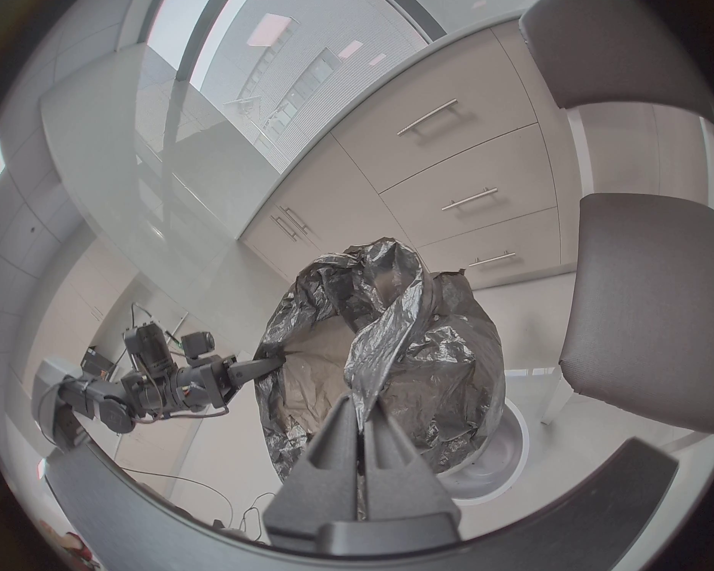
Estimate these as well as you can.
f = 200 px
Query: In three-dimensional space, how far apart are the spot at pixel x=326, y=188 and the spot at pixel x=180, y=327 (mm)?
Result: The distance is about 2286mm.
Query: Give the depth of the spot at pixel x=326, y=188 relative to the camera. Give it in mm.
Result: I'd say 585mm.
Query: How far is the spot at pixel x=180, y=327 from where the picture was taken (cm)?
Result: I'd estimate 169.2cm.
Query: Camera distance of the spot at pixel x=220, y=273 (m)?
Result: It's about 0.868m away.
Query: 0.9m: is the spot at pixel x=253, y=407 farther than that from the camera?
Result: Yes.
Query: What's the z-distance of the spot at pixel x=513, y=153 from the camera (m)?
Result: Roughly 0.323m from the viewpoint.
